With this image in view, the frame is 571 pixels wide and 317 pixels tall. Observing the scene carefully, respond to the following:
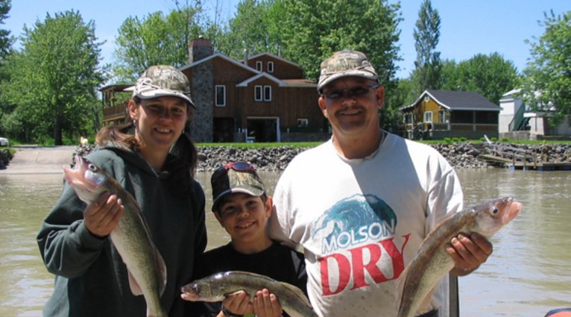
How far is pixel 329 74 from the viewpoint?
3.15 meters

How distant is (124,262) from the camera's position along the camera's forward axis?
282 cm

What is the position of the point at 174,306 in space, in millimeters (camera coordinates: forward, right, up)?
(3156, -590, -786)

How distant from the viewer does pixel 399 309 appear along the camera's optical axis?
2.74m

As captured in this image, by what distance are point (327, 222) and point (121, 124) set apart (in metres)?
1.23

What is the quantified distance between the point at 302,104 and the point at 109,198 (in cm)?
4982

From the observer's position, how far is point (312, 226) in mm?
3106

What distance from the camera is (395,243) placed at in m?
2.95

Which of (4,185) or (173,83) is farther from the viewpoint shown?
(4,185)

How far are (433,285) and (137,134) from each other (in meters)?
1.65

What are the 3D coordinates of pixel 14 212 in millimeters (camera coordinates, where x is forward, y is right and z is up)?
(19047, -8688, -1721)

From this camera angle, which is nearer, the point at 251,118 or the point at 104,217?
the point at 104,217

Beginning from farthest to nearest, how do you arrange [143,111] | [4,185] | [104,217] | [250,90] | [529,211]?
[250,90] → [4,185] → [529,211] → [143,111] → [104,217]

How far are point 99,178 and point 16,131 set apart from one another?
70857mm

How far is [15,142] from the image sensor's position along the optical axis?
67.4 m

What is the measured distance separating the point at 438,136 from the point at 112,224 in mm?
54965

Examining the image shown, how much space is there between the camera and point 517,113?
6613cm

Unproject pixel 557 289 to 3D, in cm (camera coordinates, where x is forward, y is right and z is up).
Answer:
(939, 430, -207)

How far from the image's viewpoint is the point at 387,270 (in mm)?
2941

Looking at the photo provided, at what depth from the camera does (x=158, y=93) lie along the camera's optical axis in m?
2.99

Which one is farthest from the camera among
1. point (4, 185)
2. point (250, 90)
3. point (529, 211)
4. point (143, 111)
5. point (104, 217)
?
point (250, 90)

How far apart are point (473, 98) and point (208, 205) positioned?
47.3 m
